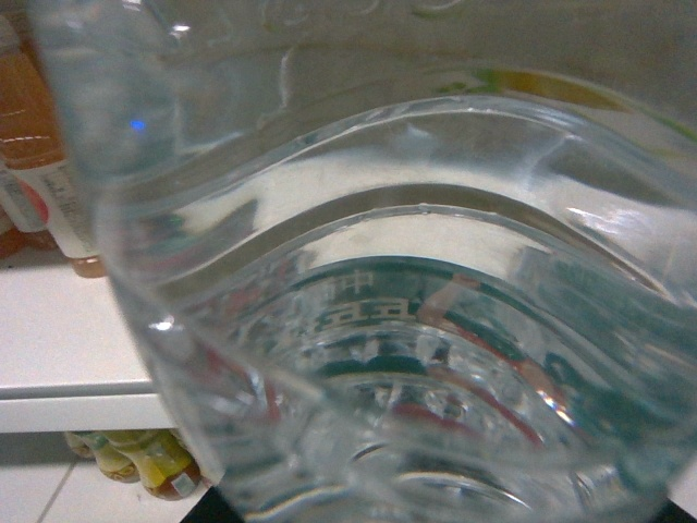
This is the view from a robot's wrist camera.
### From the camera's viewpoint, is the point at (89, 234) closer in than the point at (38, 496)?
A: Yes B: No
A

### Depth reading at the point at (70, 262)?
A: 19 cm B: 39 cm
B

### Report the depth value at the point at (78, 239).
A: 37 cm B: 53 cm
A

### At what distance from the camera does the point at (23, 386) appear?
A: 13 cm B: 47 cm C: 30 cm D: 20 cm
C

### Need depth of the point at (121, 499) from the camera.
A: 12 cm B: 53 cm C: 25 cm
B

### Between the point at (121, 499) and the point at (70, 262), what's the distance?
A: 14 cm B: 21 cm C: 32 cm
C

